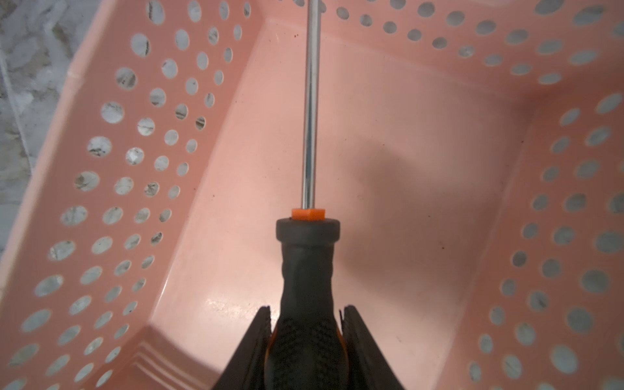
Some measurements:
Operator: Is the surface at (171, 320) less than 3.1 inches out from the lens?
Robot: no
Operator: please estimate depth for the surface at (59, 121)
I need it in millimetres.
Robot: 81 millimetres from the camera.
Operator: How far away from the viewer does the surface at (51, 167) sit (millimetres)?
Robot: About 81 millimetres from the camera.
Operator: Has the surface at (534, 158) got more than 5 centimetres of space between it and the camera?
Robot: yes
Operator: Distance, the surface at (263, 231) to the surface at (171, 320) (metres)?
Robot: About 0.090 metres.
